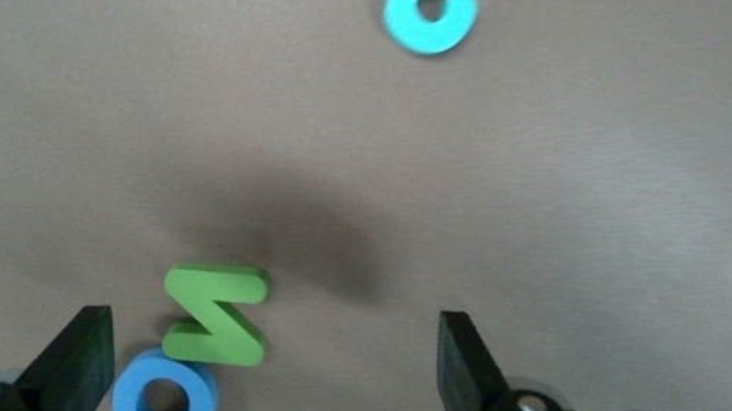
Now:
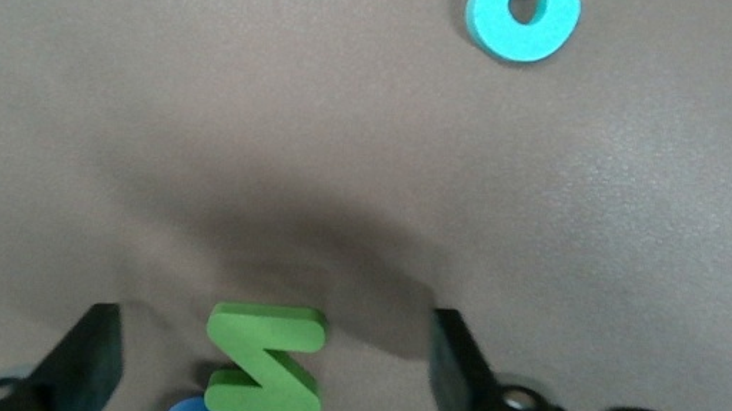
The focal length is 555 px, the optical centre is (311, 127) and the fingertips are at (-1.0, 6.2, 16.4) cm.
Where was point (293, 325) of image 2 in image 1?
[239, 280]
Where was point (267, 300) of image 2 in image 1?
[219, 259]
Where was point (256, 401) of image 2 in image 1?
[207, 348]
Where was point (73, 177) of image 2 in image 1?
[54, 154]
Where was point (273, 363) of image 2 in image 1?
[221, 313]
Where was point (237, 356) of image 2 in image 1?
[190, 306]
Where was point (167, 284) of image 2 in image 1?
[134, 246]
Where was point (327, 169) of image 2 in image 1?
[271, 146]
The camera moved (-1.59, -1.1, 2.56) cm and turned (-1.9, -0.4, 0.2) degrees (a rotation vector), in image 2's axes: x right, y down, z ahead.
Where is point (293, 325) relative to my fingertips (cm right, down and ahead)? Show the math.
Match in image 1: (239, 280)
Lens distortion: small
With the camera's turn undone = (239, 280) rotated by (1.9, 0.4, -0.2) degrees = (244, 260)
Disparity in y = 260 − 325 = -65 px
Pixels from centre = 260 − 127 = 133 px
Depth = (focal length × move down − pixels from centre × move ahead) / disparity = (555 × (-1.1) − 133 × 2.56) / (-65) = (-610.5 − 340.48) / (-65) = -950.98 / (-65) = 14.6 cm
Right of the camera = (x − centre x) × depth / focal length = (293 − 311) × 14.6 / 555 = -0.5 cm
Down from the camera = (y − centre y) × depth / focal length = (325 − 127) × 14.6 / 555 = 5.2 cm
Offset = (right, down, depth) − fingertips = (-0.5, 5.2, 14.6) − (-1.0, 6.2, 16.4) = (0.5, -1.0, -1.8) cm
Is that point where the fingertips would close? maybe
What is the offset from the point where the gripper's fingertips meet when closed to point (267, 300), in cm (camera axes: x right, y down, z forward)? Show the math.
Match in image 1: (219, 259)
Lens distortion: small
With the camera's turn undone = (219, 259) rotated by (1.9, 0.4, -0.2) degrees = (224, 240)
Disparity in y = 240 − 300 = -60 px
Pixels from centre = 240 − 127 = 113 px
Depth = (focal length × move down − pixels from centre × move ahead) / disparity = (555 × (-1.1) − 113 × 2.56) / (-60) = (-610.5 − 289.28) / (-60) = -899.78 / (-60) = 15.0 cm
Right of the camera = (x − centre x) × depth / focal length = (267 − 311) × 15.0 / 555 = -1.2 cm
Down from the camera = (y − centre y) × depth / focal length = (300 − 127) × 15.0 / 555 = 4.7 cm
Offset = (right, down, depth) − fingertips = (-1.2, 4.7, 15.0) − (-1.0, 6.2, 16.4) = (-0.2, -1.5, -1.4) cm
Is that point where the fingertips would close? maybe
